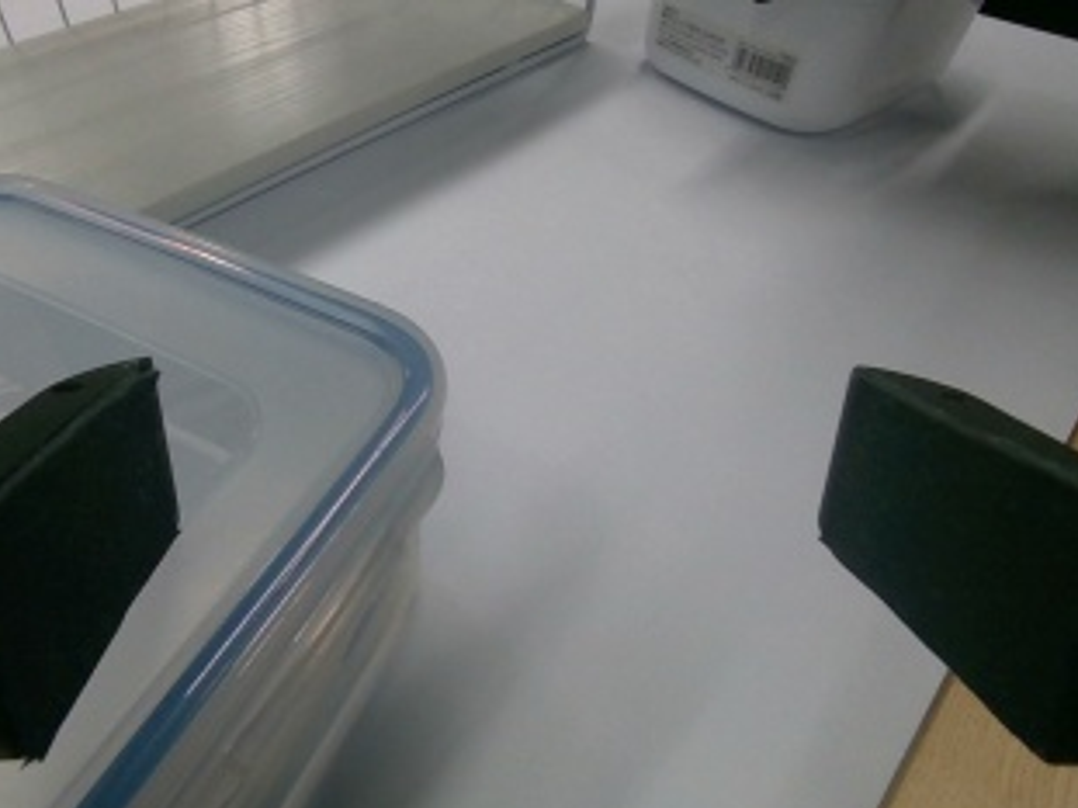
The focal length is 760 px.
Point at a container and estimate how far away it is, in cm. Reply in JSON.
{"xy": [805, 60], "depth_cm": 29.7}
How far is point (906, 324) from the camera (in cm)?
24.1
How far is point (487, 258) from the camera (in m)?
0.256
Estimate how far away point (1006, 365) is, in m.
0.229
